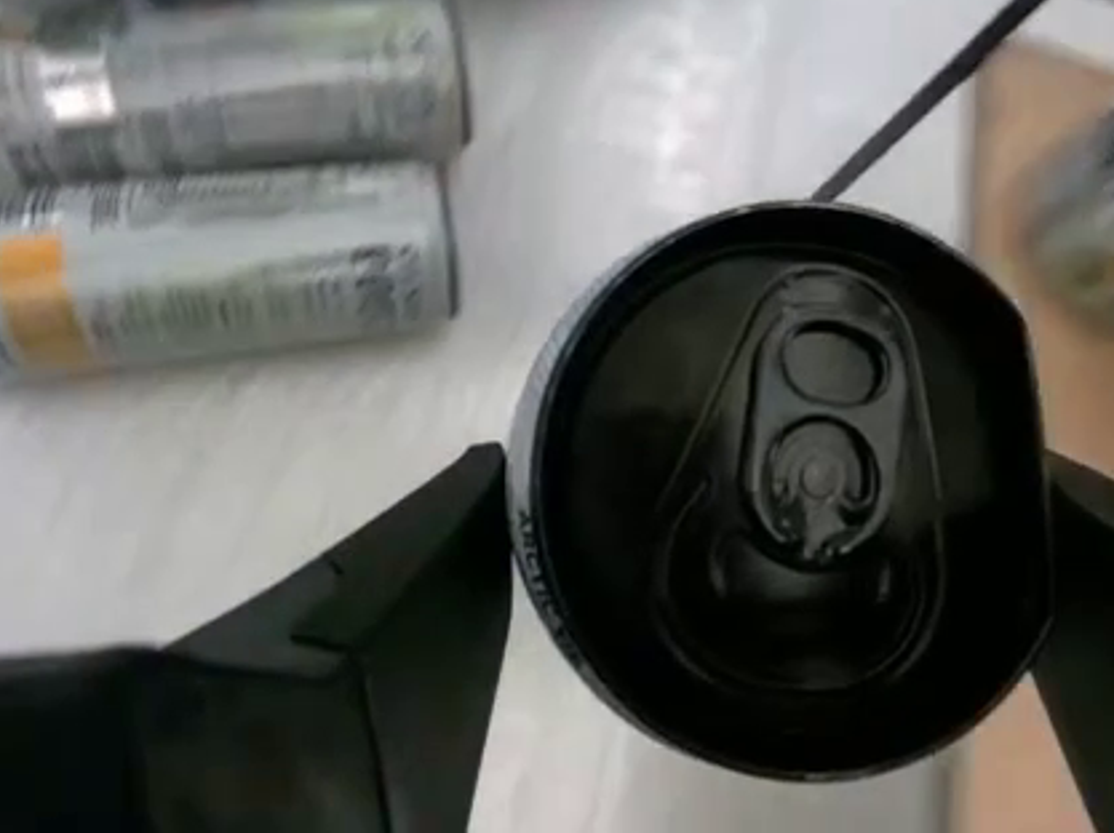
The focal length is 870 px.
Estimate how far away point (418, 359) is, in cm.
32.0
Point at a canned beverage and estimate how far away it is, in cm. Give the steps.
Pixel: (68, 281)
Edge pixels: (150, 179), (167, 360)
Apparent span = √((167 - 150)² + (360 - 179)²) = 182 px
Physical span ≈ 5.5 cm
Distance = focal length · physical span / apparent span = 870 · 5.5 / 182 = 26.3 cm
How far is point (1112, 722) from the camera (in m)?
0.079
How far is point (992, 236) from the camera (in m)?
0.225
